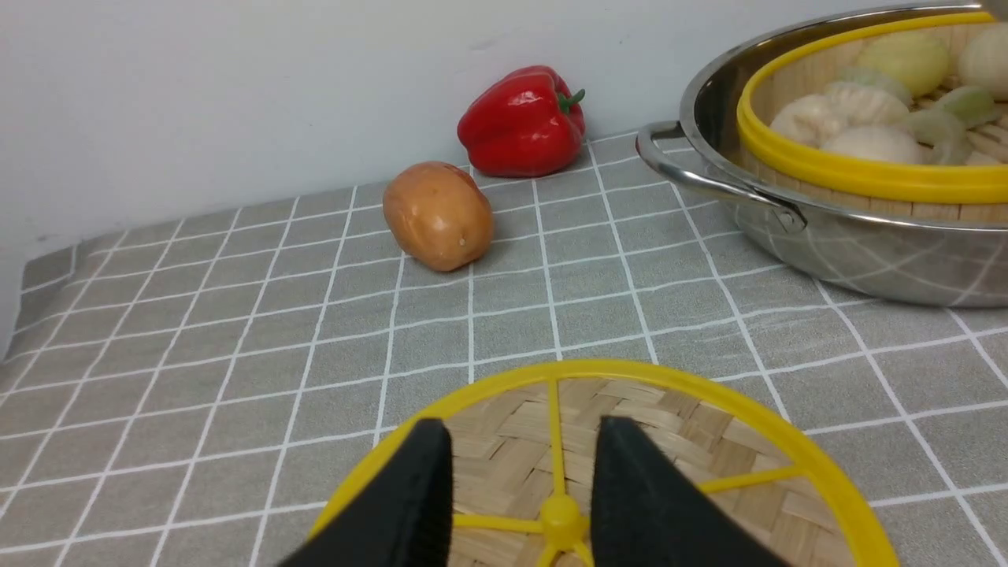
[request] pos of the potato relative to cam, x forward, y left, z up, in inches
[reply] (15.5, 1.5, 1.9)
